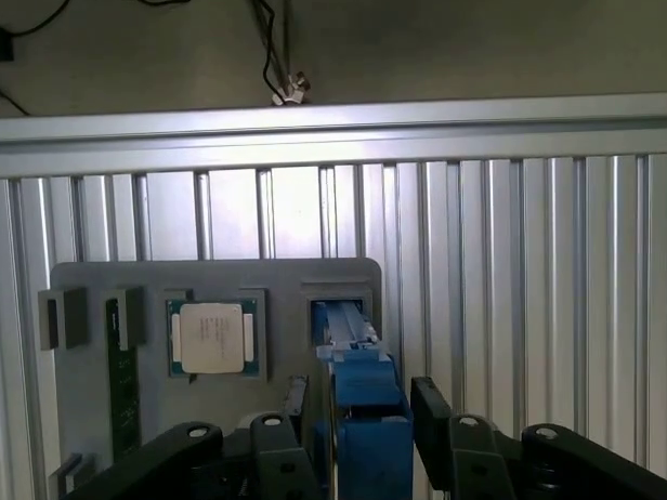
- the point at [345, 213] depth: 26.9cm
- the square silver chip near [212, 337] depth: 24.9cm
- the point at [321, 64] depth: 107.8cm
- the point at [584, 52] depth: 109.0cm
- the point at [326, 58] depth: 107.7cm
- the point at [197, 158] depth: 26.6cm
